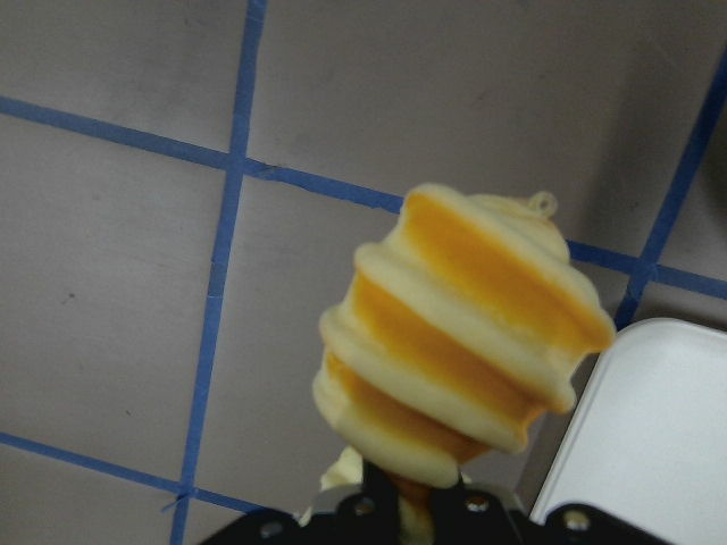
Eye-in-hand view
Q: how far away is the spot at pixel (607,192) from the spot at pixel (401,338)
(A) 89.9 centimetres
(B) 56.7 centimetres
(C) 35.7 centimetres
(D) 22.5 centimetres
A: (D) 22.5 centimetres
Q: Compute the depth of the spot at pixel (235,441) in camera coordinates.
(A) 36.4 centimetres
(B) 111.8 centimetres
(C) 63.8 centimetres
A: (A) 36.4 centimetres
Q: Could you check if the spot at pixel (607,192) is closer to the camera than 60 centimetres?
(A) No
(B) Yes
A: (B) Yes
